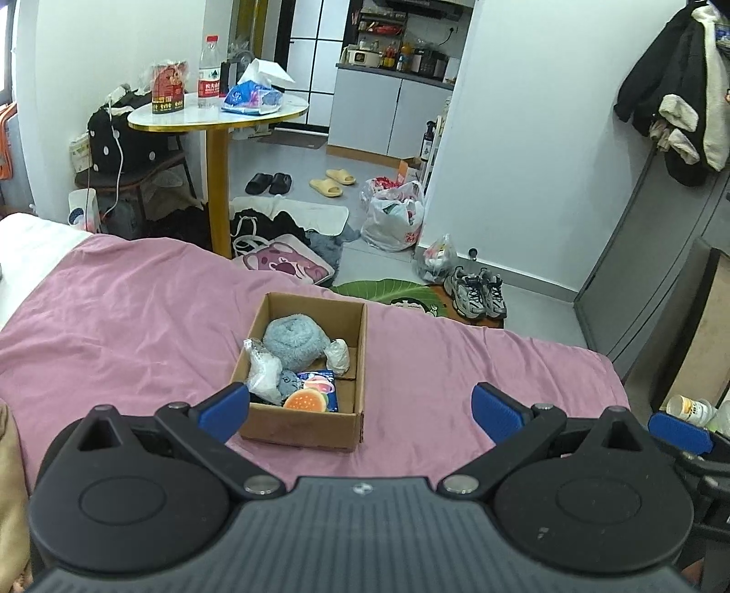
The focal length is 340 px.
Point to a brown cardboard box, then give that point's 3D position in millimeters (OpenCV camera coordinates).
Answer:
(300, 426), at (-68, 137, 364)

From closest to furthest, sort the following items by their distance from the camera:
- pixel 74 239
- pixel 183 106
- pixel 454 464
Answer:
pixel 454 464 < pixel 74 239 < pixel 183 106

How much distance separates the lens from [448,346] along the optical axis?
58.9 centimetres

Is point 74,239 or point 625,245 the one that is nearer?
point 74,239

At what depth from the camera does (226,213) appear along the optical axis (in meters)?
1.115

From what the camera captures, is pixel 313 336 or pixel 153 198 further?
pixel 153 198

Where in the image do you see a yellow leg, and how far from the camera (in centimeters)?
(219, 190), 103.0 centimeters

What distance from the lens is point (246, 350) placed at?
1.350ft

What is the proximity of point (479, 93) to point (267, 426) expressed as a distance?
1361 millimetres

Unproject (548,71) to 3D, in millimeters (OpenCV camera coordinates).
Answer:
(731, -917, 942)

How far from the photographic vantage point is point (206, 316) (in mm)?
556

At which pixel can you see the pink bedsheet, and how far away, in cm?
[114, 319], 50.3 cm

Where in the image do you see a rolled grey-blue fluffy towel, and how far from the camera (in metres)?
[294, 342], 0.457 metres

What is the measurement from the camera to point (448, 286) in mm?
1432

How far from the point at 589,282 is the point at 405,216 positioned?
3.327 feet

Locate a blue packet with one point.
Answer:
(319, 381)

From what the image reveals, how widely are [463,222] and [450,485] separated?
154.8 cm

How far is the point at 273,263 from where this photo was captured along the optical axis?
1244 millimetres

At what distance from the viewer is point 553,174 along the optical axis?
122.2 centimetres

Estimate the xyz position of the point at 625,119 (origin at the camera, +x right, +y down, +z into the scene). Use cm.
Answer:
(105.8, -74.5, 89.3)

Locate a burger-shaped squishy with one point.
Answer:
(305, 402)

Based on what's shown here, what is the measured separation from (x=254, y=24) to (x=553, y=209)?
284.6 centimetres

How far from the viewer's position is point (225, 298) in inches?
23.20
